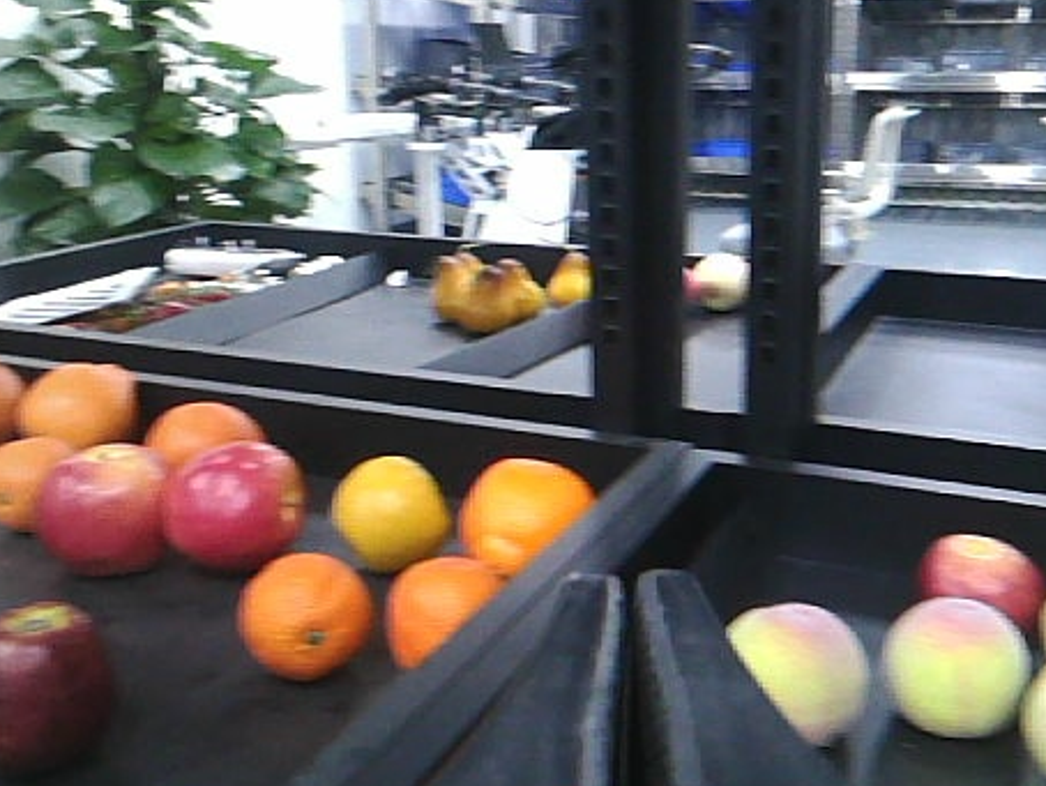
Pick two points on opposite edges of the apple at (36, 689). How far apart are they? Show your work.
Real size ≈ 8.6 cm
Opposite edges: (36, 602), (36, 773)
Size in pixels = 773 - 602 = 171 px
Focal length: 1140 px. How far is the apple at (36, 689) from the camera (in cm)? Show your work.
Distance from the camera = focal length * real size / size in pixels = 1140 * 8.6 / 171 = 57.3 cm
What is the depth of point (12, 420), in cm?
107.9
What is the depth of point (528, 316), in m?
1.559
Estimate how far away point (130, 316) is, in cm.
150.5
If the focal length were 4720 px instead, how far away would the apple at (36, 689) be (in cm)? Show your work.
Distance from the camera = focal length * real size / size in pixels = 4720 * 8.6 / 171 = 237.4 cm
